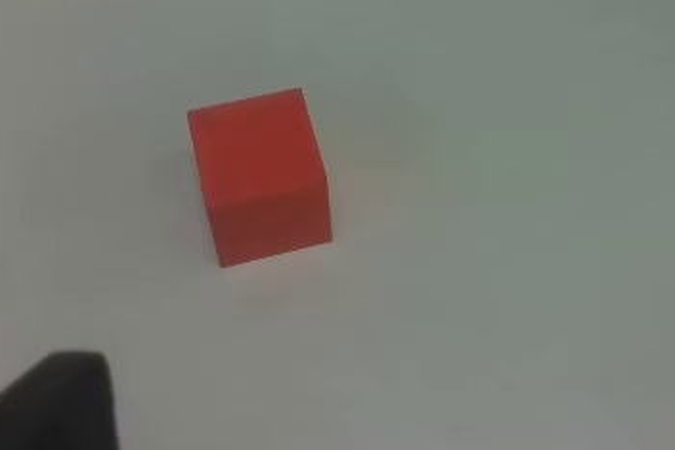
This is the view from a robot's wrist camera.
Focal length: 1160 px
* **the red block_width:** 4.0 cm
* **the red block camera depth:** 37.9 cm
